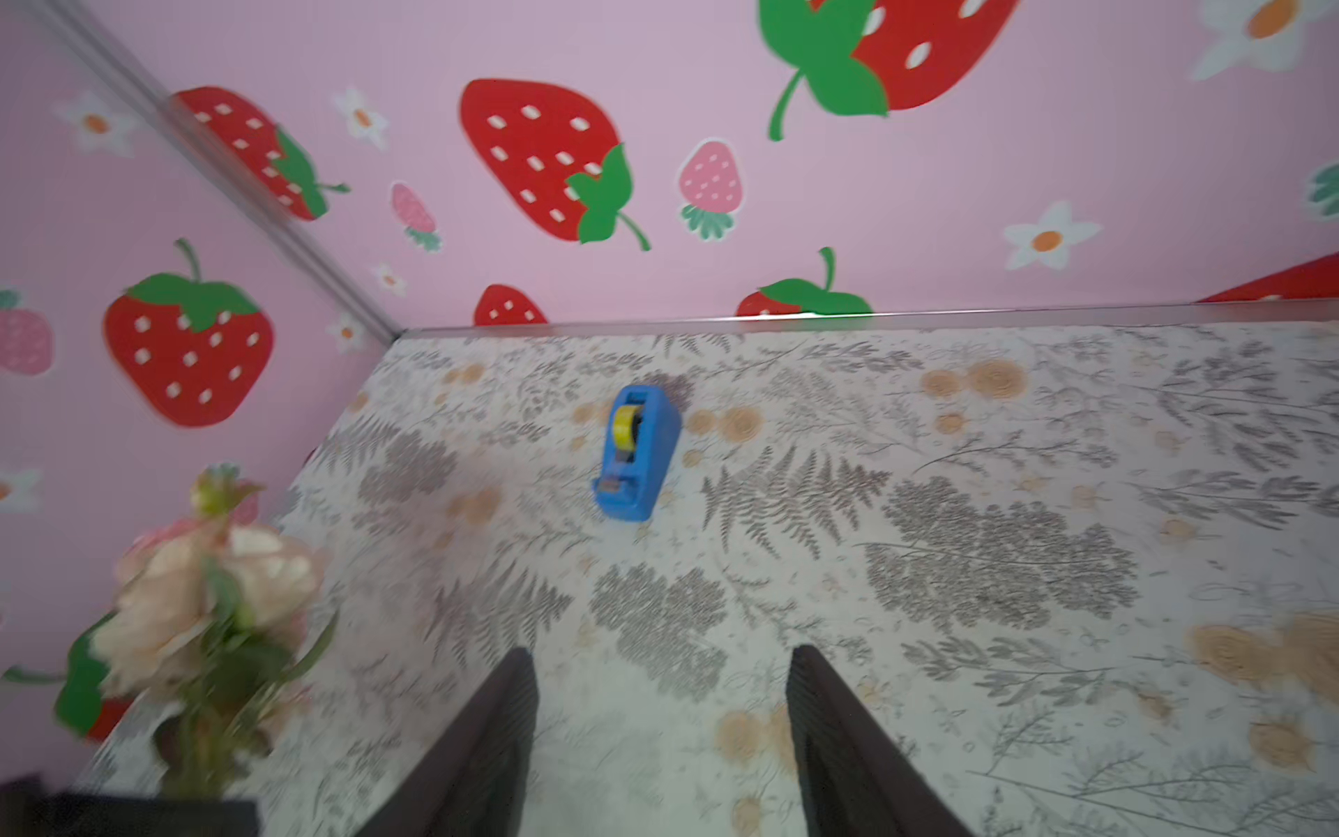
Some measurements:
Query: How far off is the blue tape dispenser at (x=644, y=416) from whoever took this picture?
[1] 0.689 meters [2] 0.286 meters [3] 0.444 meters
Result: [3]
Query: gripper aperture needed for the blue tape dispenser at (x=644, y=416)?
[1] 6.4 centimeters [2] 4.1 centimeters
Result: [1]
